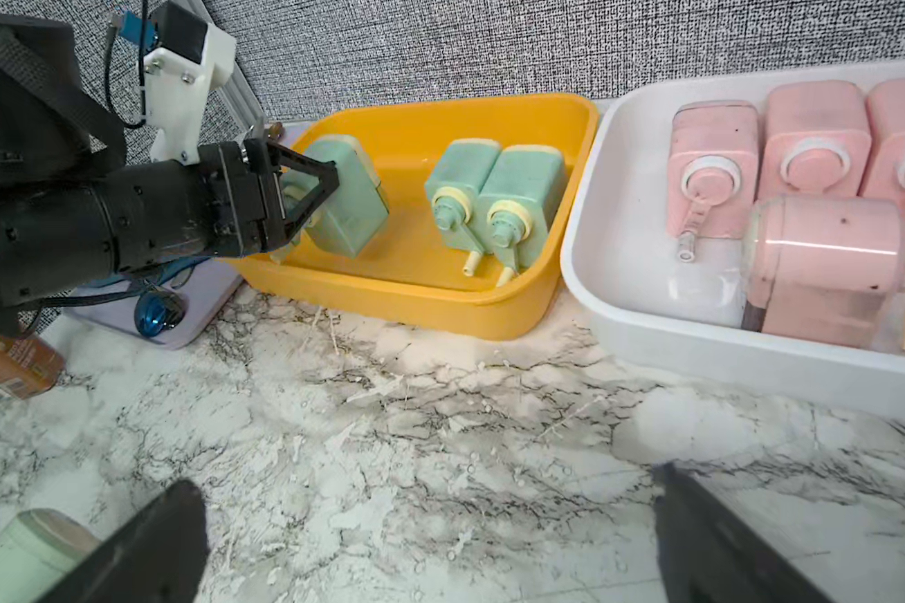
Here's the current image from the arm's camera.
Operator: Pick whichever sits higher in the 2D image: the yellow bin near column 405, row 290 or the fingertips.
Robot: the yellow bin near column 405, row 290
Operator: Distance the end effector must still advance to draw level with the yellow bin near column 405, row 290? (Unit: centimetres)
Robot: 22.9cm
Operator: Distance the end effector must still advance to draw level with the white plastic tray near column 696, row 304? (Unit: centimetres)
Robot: 22.0cm
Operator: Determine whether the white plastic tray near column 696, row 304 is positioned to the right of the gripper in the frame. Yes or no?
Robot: yes
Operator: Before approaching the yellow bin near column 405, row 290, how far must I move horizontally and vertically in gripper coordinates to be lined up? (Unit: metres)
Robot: left: 0.019m; down: 0.092m
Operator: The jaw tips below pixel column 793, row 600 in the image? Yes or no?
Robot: no
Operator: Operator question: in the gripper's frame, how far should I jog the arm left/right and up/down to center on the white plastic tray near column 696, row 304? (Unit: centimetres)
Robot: right: 19.1cm; down: 9.7cm
